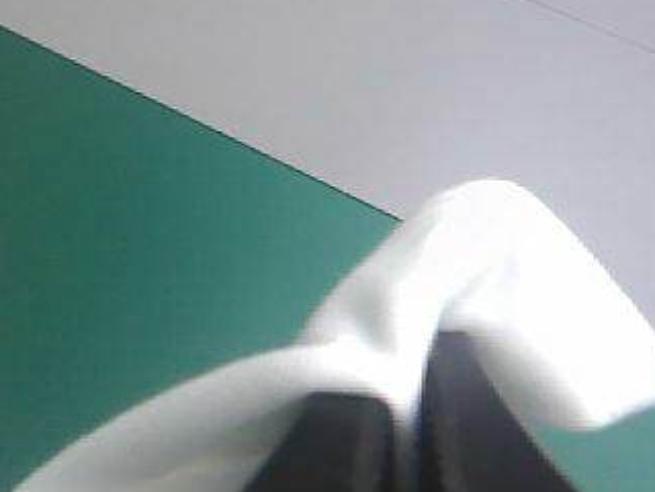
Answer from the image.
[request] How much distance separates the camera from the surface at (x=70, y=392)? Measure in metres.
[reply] around 0.523 metres
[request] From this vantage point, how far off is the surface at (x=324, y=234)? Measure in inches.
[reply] around 24.7 inches
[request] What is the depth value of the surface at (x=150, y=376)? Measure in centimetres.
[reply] around 53.8 centimetres
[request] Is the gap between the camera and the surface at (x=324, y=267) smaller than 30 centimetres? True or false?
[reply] false
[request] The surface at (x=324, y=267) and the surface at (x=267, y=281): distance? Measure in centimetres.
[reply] around 3.7 centimetres
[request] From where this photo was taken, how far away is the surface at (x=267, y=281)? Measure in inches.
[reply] around 23.4 inches
